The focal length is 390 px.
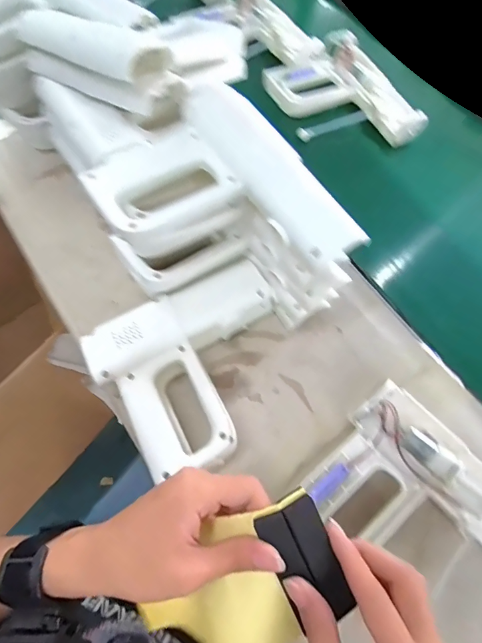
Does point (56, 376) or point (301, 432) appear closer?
point (301, 432)

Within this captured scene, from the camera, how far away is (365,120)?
632 mm

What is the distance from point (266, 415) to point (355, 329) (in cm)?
15.5

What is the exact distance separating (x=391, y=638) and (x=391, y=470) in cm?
19.3

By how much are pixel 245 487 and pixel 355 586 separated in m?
0.087

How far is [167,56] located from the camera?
398mm

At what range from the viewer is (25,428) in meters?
0.762

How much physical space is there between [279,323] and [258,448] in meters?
0.148

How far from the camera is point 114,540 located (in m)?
0.254

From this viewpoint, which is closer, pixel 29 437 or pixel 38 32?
pixel 38 32

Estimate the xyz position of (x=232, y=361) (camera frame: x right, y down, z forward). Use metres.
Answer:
(-0.010, 0.047, 0.457)

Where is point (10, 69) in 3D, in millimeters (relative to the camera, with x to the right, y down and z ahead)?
(-275, -300, 462)

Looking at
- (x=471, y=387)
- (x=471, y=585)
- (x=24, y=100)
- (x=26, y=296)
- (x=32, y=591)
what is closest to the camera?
(x=32, y=591)

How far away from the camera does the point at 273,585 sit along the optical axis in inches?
10.75

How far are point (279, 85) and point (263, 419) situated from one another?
535 millimetres

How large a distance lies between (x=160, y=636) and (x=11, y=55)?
2.151 ft

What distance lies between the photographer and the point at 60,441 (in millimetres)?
797

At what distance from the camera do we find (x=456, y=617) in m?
0.362

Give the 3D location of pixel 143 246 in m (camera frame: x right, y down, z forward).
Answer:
(-0.100, -0.077, 0.399)

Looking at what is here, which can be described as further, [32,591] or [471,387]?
[471,387]

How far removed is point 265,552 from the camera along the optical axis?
247mm

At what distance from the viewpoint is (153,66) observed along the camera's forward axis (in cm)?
39.6

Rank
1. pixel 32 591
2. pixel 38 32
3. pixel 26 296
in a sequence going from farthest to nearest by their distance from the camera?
1. pixel 26 296
2. pixel 38 32
3. pixel 32 591
